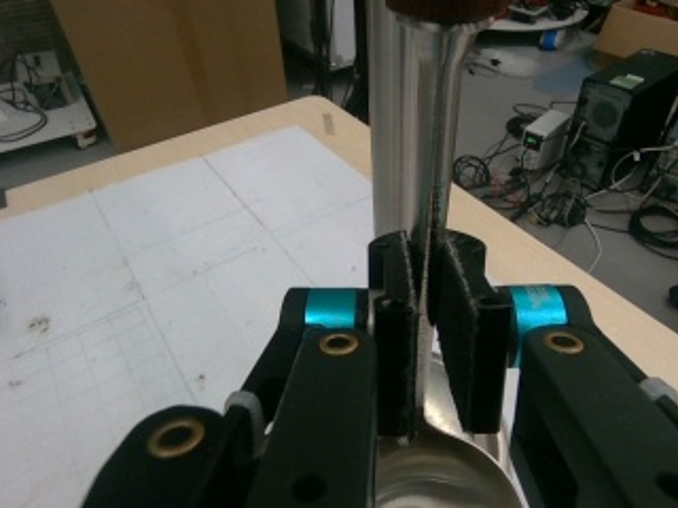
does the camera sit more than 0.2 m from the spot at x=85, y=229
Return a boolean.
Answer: True
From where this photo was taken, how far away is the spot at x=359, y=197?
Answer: 0.492 m
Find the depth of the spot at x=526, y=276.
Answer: 0.417 m
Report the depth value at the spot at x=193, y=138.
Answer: 0.635 m
